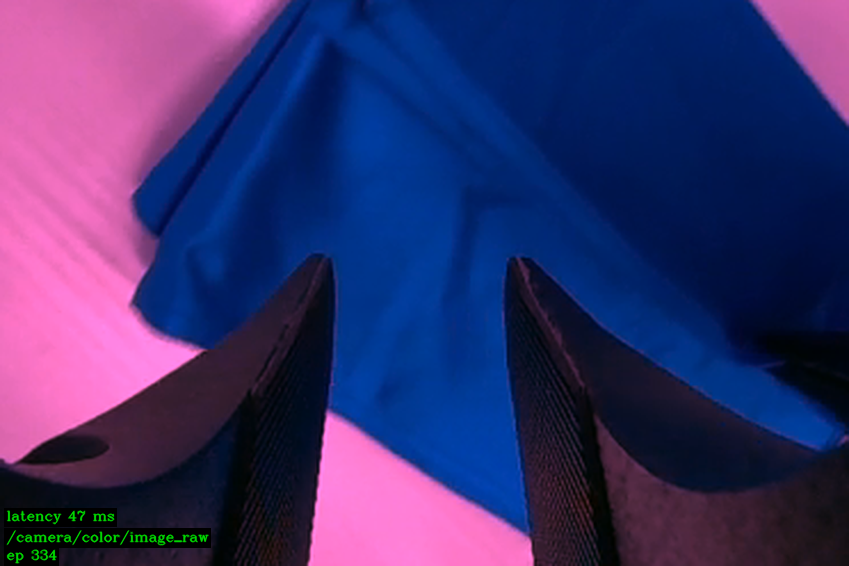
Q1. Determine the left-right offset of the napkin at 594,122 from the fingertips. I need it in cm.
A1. right 4.8 cm

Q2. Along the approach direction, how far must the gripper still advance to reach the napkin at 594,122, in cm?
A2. 8.9 cm

